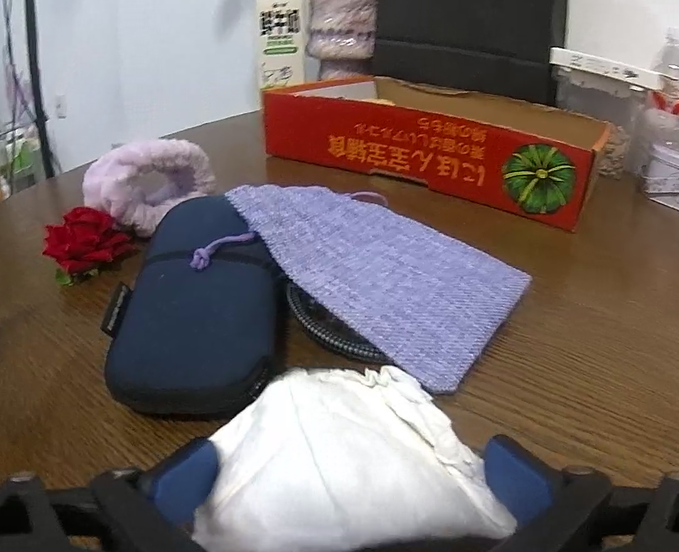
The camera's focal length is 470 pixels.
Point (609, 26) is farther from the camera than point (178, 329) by 32.9 cm.
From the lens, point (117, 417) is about 17.2 cm away.
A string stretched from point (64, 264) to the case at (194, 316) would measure 13.8 cm.
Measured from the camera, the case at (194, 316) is 18.2 cm away.
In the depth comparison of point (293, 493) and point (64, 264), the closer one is point (293, 493).
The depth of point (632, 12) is 47.6 cm.
